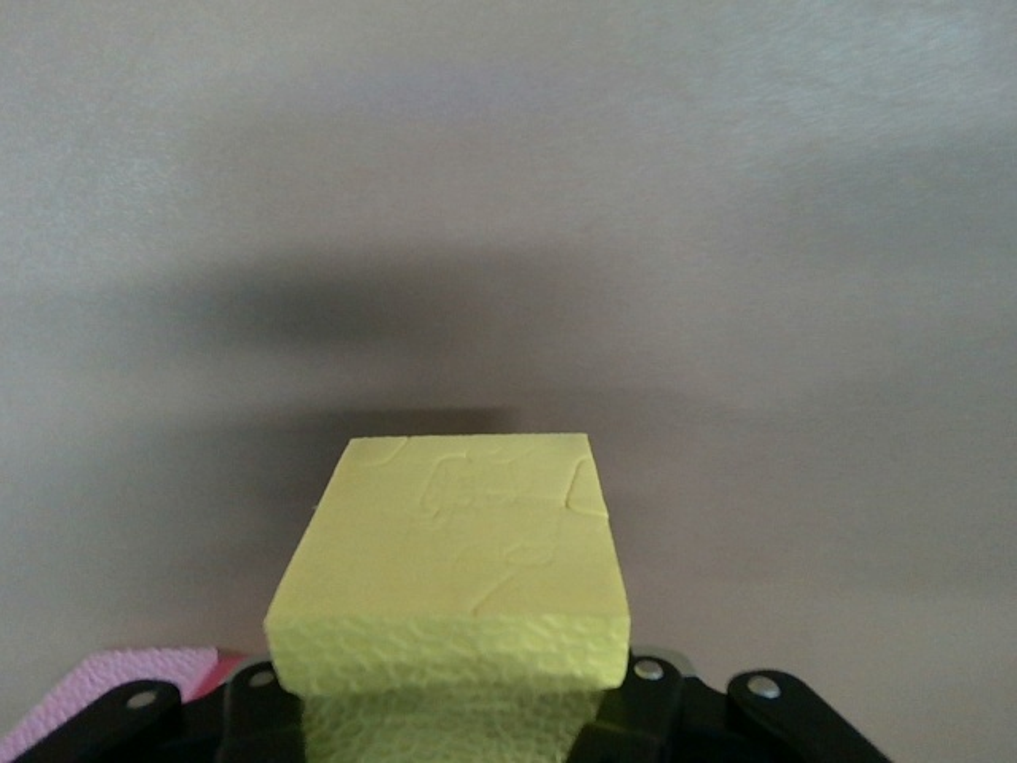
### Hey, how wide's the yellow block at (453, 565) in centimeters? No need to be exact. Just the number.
6

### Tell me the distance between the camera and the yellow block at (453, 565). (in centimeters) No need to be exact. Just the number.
11

